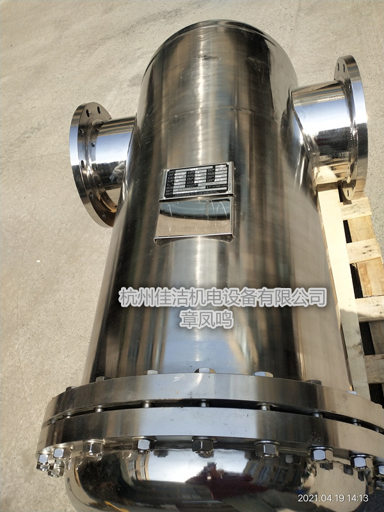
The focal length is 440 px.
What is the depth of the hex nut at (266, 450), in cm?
65.0
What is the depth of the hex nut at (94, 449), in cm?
70.5
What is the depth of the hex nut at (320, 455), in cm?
67.2
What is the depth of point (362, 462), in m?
0.701
